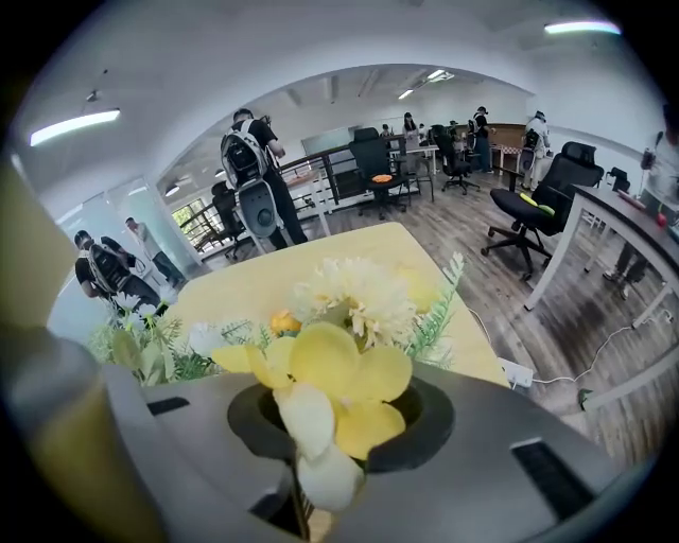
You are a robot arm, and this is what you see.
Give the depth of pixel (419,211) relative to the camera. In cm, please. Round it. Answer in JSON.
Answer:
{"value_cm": 206}
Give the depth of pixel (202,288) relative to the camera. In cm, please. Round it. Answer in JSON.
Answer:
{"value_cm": 35}
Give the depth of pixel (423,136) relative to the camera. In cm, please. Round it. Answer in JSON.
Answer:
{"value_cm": 295}
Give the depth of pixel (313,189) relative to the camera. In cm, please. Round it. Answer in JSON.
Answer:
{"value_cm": 169}
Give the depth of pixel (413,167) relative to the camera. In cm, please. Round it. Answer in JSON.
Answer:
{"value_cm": 226}
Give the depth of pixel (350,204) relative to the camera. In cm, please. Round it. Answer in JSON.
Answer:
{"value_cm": 276}
